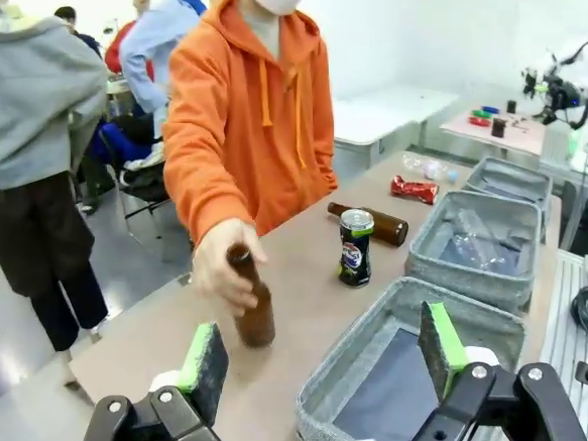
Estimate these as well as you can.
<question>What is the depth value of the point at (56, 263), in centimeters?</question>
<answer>111.8</answer>
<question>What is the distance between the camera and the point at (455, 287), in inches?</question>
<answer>21.5</answer>
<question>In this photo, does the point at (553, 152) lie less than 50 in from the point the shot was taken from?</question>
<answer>No</answer>
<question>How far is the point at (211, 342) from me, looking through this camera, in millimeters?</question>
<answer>125</answer>
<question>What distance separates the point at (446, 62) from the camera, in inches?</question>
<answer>125.3</answer>
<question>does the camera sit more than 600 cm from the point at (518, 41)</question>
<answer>No</answer>
